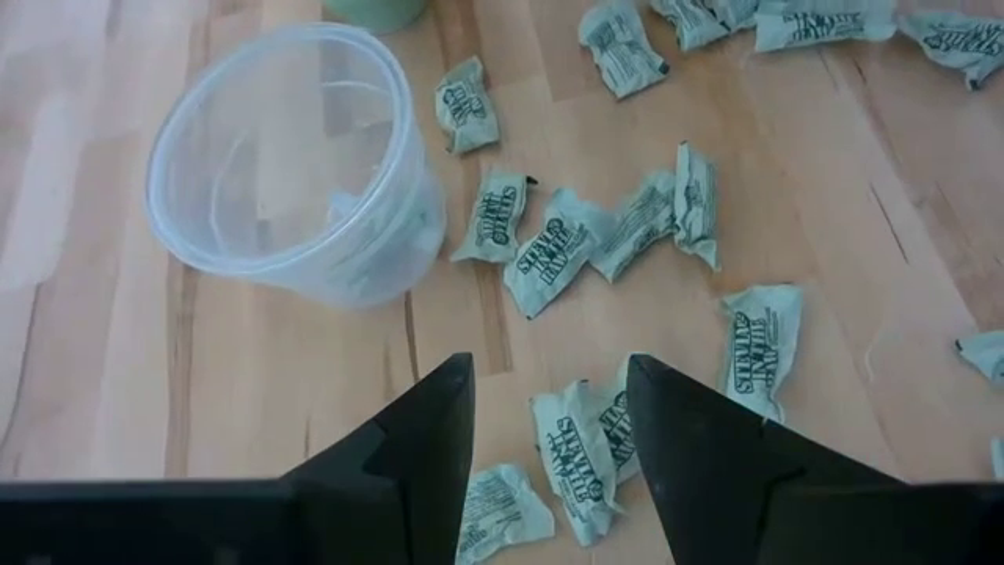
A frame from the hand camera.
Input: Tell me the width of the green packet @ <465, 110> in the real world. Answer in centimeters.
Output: 3.0 cm.
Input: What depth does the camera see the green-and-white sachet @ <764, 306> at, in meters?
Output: 0.202 m.
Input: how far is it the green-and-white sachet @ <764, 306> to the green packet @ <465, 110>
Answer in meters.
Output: 0.175 m.
